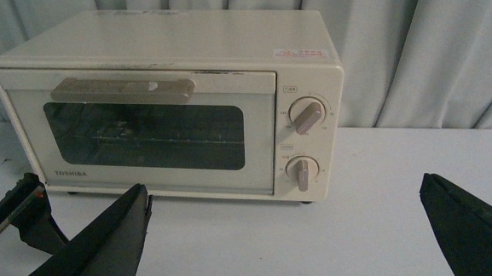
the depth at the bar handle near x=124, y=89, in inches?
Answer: 12.5 in
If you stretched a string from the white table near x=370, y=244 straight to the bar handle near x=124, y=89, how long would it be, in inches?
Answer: 12.7 in
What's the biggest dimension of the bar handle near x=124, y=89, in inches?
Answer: 5.3 in
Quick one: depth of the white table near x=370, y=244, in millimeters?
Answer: 393 mm
